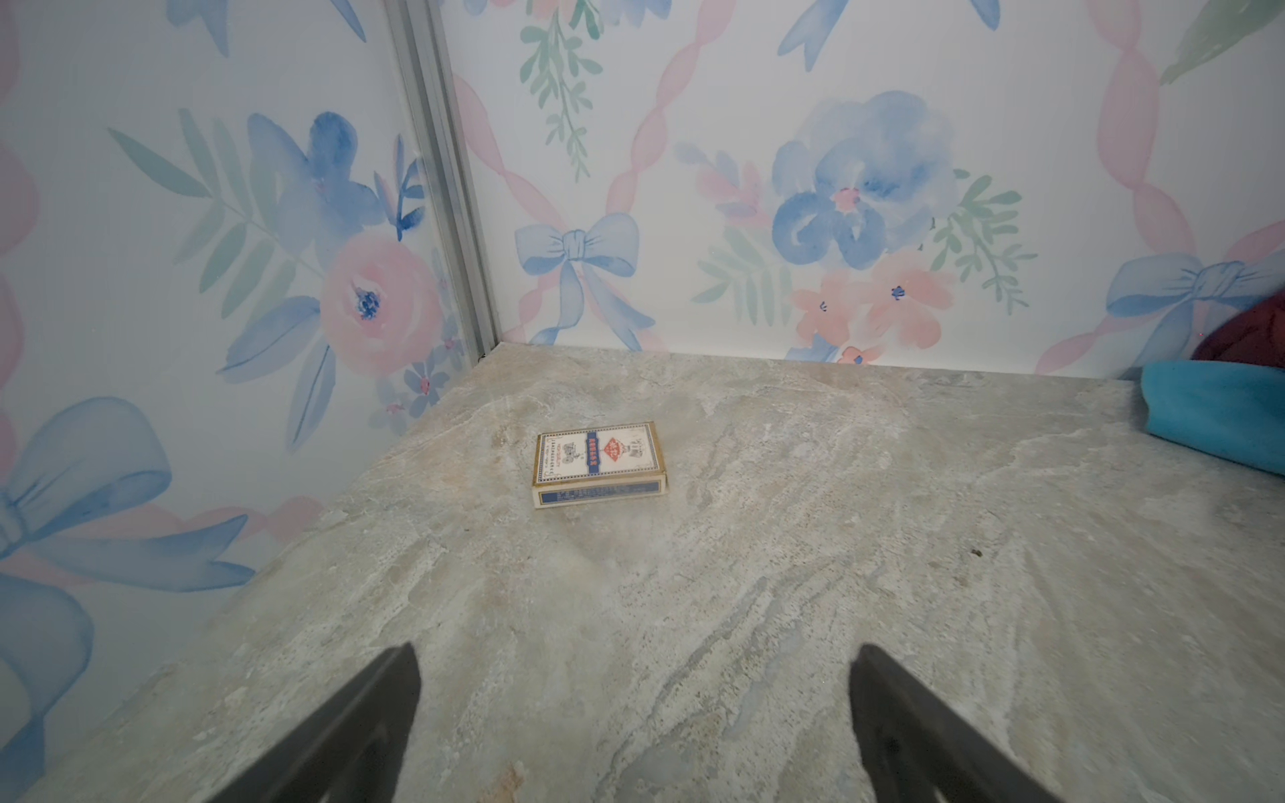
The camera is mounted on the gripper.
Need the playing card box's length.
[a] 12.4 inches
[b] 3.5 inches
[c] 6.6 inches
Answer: [b]
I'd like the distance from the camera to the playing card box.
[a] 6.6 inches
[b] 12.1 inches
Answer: [b]
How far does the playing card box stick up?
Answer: 0.7 inches
